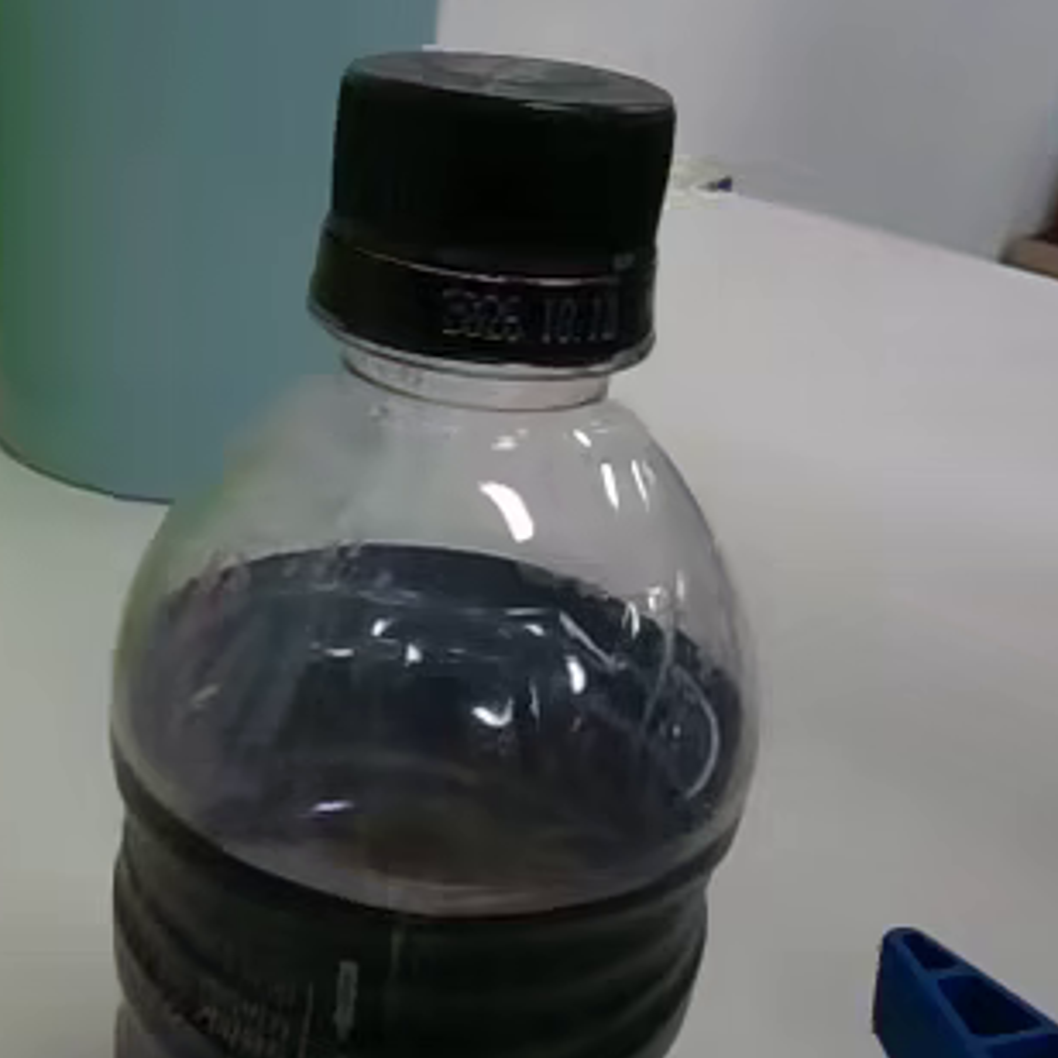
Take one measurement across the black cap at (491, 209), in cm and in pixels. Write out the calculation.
Real size ≈ 2.7 cm
Edges: (335, 192), (653, 228)
Size in the image = √((653 − 335)² + (228 − 192)²) = 320 px
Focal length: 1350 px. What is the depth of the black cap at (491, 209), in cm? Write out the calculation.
Distance = focal length × real size / size in the image = 1350 × 2.7 / 320 = 11.4 cm
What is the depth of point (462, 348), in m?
0.115
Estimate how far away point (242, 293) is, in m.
0.422
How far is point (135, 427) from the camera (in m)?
0.442
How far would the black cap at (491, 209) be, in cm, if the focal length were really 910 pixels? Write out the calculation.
Distance = focal length × real size / size in the image = 910 × 2.7 / 320 = 7.7 cm
